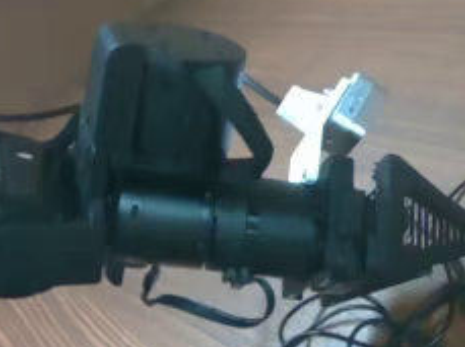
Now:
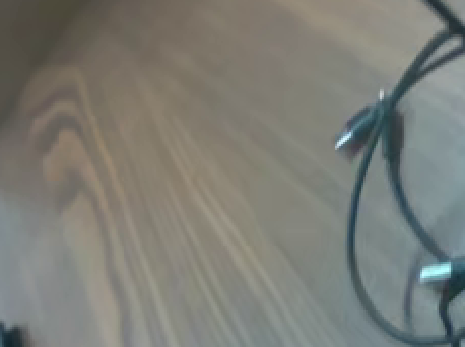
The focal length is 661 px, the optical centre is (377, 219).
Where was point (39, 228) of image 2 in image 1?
out of view
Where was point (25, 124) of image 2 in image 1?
out of view
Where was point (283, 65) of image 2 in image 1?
hidden
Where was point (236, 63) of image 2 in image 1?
hidden
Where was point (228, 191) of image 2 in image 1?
out of view
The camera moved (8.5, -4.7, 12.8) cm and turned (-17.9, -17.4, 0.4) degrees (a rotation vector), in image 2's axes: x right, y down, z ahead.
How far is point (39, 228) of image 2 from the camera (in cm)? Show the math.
Same point in image 1: out of view, so can't triangulate
Depth by eye ≈ 63.2 cm
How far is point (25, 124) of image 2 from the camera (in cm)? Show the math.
Same point in image 1: out of view, so can't triangulate
Depth by eye ≈ 79.0 cm
